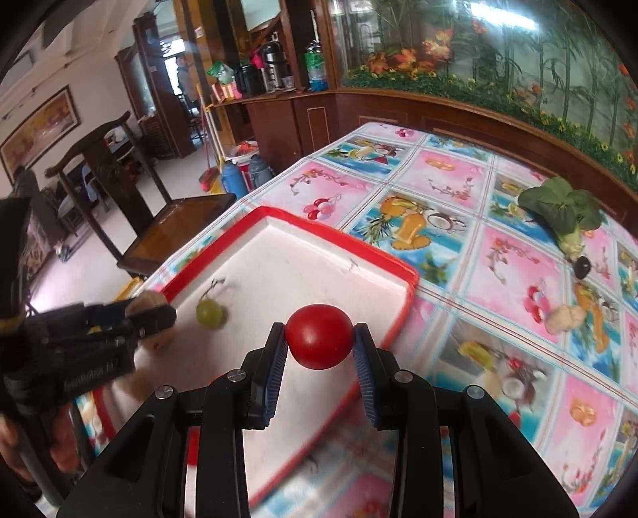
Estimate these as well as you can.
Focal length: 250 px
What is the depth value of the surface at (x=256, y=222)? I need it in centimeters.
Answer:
28.5 centimeters.
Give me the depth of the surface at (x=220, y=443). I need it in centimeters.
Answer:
4.5 centimeters.
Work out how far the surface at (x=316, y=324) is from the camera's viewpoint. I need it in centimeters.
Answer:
10.1 centimeters.
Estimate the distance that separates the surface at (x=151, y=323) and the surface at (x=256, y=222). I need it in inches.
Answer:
7.1 inches.
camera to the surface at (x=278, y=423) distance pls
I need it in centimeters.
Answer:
15.2 centimeters.
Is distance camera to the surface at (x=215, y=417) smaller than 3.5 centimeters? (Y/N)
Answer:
N.
